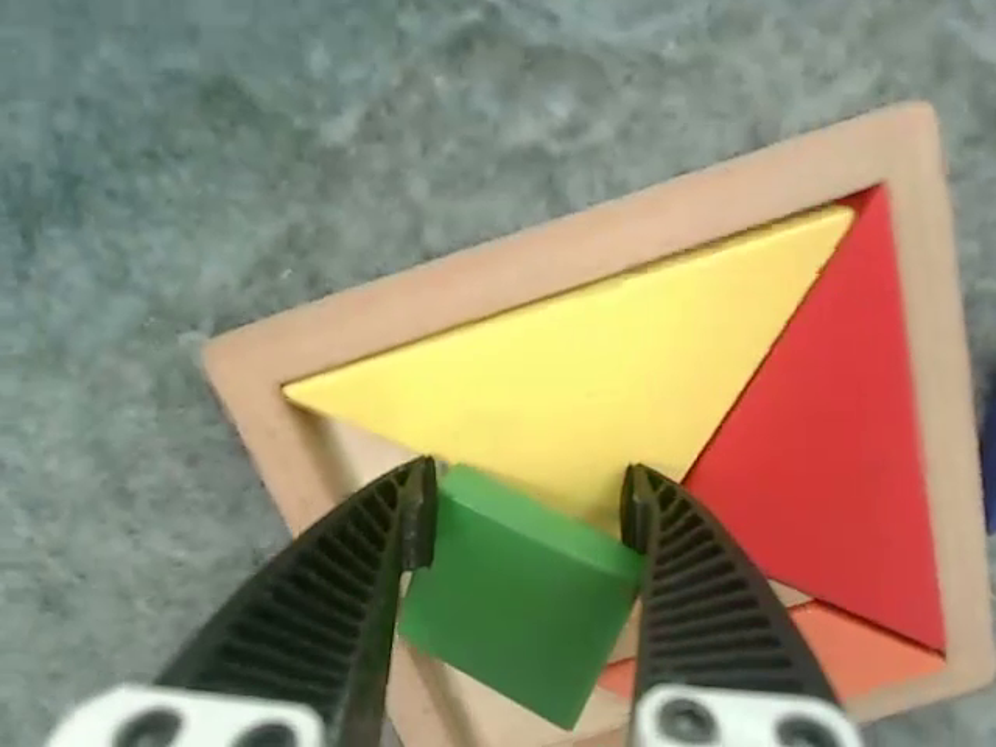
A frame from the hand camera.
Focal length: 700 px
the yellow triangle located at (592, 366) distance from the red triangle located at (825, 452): 4.5 centimeters
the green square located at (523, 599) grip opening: 3.2 centimeters
